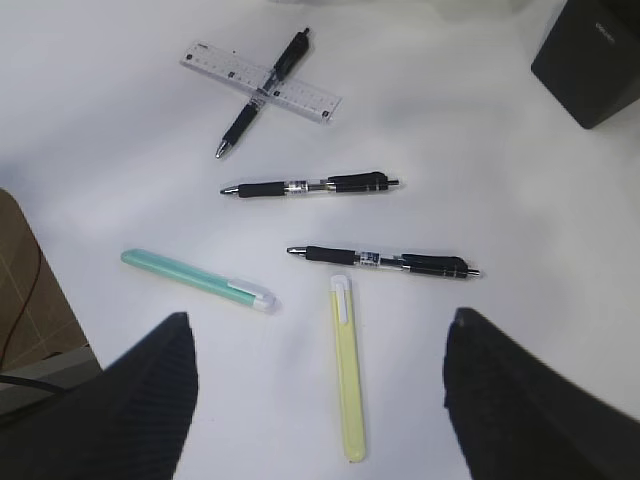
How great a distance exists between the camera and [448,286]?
0.375 metres

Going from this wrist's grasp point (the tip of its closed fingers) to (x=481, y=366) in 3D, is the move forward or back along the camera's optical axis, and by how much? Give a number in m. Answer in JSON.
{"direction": "back", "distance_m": 0.024}

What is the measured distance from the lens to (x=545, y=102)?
417mm

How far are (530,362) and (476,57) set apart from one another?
397 millimetres

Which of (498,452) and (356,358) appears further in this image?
(356,358)

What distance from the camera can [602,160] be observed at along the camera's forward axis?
0.397m

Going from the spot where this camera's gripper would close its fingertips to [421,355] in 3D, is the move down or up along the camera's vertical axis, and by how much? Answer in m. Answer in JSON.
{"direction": "down", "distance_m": 0.073}

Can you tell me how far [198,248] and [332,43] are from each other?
0.222 meters

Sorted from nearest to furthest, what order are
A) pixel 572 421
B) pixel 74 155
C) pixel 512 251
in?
pixel 572 421 → pixel 512 251 → pixel 74 155

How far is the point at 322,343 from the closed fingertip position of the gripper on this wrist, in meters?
0.257

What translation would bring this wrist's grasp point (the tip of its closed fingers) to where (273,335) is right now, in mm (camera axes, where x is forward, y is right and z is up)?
(253, -36, -62)

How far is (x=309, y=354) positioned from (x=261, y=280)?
6.8 centimetres

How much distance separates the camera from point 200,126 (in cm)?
43.6

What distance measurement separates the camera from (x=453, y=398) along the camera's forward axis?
0.374 ft

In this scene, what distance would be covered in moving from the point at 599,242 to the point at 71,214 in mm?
427

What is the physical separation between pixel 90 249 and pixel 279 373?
0.189m

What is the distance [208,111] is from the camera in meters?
0.440

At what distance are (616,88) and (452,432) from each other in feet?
0.882

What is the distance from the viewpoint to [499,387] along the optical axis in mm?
90

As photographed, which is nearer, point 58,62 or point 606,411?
point 606,411

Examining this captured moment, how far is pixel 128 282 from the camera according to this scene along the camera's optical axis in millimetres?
397

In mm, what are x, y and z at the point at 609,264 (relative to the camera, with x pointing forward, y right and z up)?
(371, 216, -33)

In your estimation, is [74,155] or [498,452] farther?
[74,155]

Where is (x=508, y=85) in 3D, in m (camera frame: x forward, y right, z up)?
(0.424, 0.160, 0.116)

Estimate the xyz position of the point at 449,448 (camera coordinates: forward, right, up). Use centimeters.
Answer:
(34.1, 8.8, -15.7)

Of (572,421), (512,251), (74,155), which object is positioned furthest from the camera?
(74,155)

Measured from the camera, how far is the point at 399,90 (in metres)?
0.431
